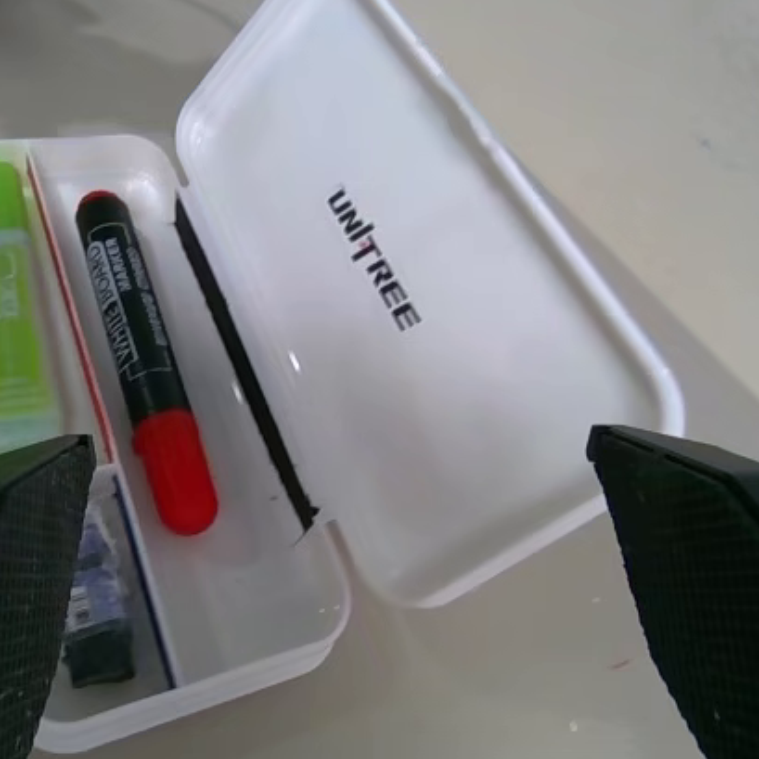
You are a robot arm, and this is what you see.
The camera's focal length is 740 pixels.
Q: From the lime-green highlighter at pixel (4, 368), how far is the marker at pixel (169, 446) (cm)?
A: They're about 5.3 cm apart.
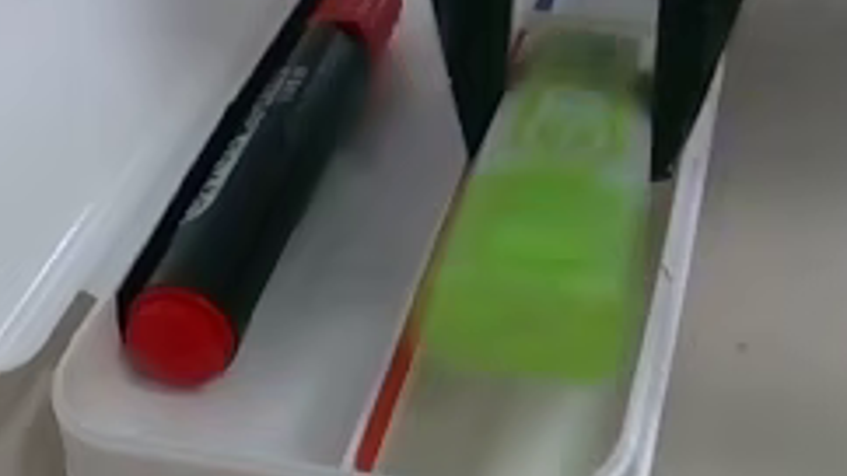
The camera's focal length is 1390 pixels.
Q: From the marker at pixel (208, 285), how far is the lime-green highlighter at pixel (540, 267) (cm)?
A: They're about 5.1 cm apart.
